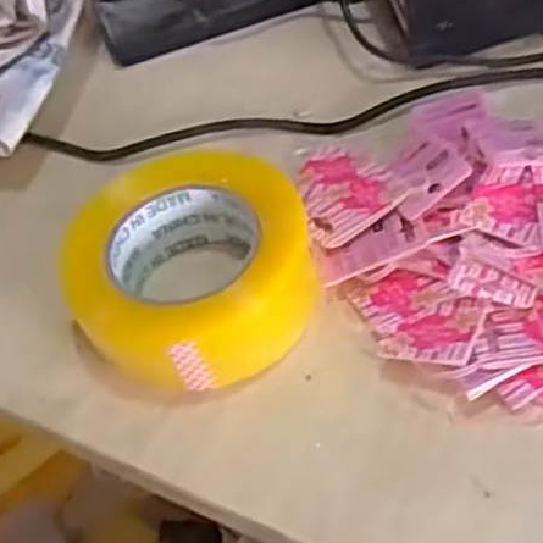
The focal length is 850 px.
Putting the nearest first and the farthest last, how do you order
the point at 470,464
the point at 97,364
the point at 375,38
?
the point at 470,464
the point at 97,364
the point at 375,38

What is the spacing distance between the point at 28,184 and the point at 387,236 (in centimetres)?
25.9

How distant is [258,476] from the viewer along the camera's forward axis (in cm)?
41.7

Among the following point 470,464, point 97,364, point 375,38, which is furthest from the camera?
point 375,38

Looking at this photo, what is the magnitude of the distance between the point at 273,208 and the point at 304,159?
91 millimetres

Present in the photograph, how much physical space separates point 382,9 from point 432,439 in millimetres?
352

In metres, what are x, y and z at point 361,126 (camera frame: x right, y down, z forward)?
(0.060, -0.092, 0.564)

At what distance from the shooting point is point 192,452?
43.4cm

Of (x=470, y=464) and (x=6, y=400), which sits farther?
(x=6, y=400)

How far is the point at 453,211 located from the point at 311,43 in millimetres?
215

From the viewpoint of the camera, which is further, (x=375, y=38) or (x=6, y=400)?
(x=375, y=38)

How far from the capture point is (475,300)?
439 millimetres

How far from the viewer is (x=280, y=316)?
46.7cm

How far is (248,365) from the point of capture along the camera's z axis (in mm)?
462

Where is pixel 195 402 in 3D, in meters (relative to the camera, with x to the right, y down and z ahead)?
(-0.040, 0.070, 0.456)

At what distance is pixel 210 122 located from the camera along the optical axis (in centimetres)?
58.6

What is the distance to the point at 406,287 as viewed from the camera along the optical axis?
461 millimetres

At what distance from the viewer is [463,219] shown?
46.1cm

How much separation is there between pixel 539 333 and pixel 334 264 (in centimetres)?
12.4

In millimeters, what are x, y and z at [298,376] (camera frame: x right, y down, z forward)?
(15, 56, 452)

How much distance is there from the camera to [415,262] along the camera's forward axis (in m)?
0.466

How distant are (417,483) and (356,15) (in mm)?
376

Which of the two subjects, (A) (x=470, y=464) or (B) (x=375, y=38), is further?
(B) (x=375, y=38)
